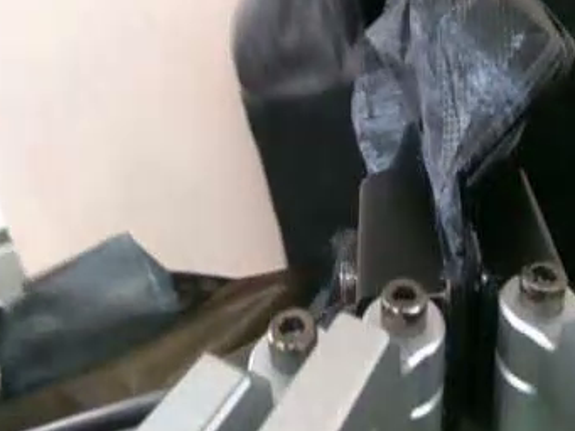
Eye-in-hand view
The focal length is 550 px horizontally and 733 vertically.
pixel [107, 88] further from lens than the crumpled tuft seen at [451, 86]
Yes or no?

yes

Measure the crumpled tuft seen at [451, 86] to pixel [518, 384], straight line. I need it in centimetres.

4.5 centimetres

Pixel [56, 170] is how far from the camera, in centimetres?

60.4 centimetres

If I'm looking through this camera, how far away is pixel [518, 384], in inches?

3.5 inches

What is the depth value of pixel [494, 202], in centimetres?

11.0 centimetres

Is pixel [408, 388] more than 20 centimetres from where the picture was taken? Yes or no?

no

